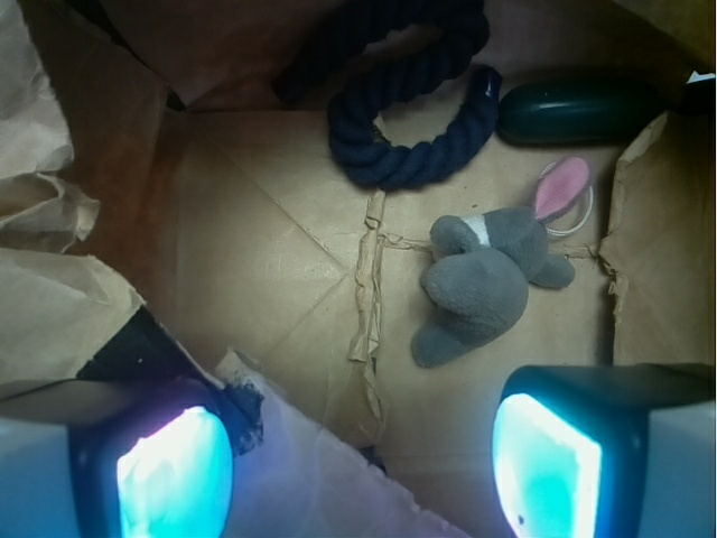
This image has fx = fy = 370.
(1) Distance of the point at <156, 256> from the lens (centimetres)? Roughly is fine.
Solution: 16 centimeters.
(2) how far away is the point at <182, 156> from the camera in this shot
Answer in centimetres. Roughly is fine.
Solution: 17 centimeters.
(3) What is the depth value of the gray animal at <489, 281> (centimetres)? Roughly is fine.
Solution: 11 centimeters.
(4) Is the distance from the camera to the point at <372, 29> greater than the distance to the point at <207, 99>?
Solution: No.
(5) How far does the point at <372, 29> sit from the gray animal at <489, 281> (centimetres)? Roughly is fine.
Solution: 10 centimeters.
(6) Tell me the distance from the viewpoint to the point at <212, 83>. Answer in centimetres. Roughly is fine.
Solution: 15 centimeters.
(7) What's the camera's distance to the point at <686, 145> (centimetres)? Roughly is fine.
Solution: 15 centimeters.
